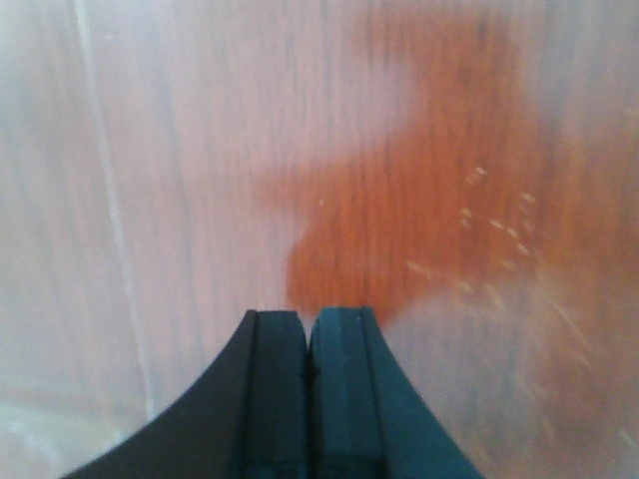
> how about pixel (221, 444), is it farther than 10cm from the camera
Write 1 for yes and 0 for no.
0
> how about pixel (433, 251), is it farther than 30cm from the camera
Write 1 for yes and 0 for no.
0
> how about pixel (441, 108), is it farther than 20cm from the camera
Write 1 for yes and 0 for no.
0
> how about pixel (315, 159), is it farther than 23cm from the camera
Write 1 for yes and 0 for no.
0
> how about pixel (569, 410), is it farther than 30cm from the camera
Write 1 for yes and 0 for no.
0
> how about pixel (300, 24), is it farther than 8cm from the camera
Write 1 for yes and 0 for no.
1
